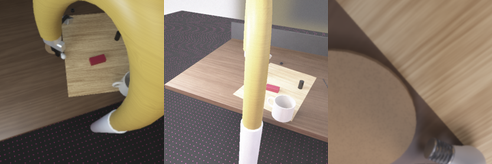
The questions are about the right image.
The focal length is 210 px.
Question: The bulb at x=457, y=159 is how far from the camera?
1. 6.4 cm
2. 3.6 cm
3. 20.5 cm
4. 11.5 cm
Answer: 4

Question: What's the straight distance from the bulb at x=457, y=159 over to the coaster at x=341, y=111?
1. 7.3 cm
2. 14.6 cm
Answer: 1

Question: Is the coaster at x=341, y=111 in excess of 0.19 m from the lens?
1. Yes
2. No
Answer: 2

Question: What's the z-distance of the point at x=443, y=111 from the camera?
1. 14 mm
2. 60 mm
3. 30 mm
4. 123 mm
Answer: 4

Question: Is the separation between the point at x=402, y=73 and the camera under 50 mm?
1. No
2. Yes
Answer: 1

